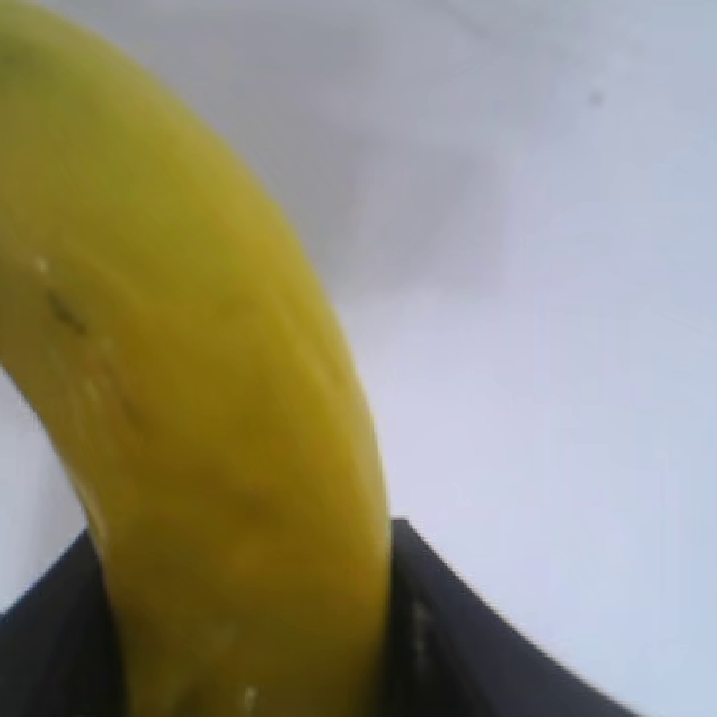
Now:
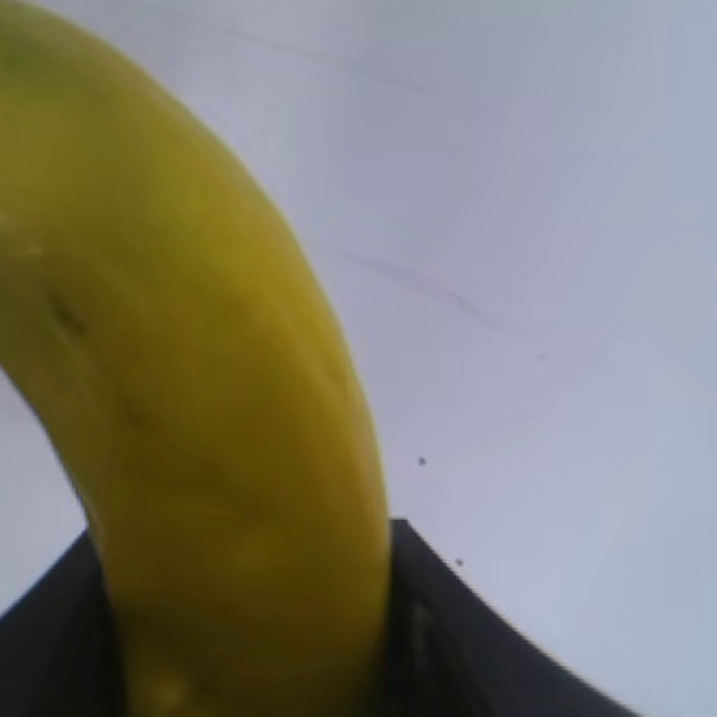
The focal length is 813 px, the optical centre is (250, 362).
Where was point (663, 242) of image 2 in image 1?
out of view
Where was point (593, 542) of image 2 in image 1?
[668, 471]
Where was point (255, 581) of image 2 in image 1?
moved
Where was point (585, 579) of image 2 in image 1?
[651, 540]
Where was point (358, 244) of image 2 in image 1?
out of view
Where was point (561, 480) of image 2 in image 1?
[606, 356]
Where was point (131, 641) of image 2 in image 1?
on the gripper
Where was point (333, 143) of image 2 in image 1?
out of view
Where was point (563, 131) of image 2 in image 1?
out of view
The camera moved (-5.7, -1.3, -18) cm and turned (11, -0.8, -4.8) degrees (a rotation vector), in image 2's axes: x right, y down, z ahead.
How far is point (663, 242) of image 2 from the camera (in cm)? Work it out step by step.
Match in image 1: out of view, so can't triangulate
Depth ≈ 33.6 cm
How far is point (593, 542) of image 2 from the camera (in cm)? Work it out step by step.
Match in image 1: (668, 471)
Lens distortion: small
Corrected for the turn = (668, 471) rotated by (-11, 0.8, 4.8) degrees = (686, 676)
Shift in y = 676 - 542 = 134 px
Pixels from centre = 676 - 362 = 314 px
Depth = (focal length * move down - pixels from centre * move ahead) / shift = (813 * (-1.3) - 314 * (-18)) / 134 = (-1056.9 - (-5652)) / 134 = 4595.1 / 134 = 34.3 cm
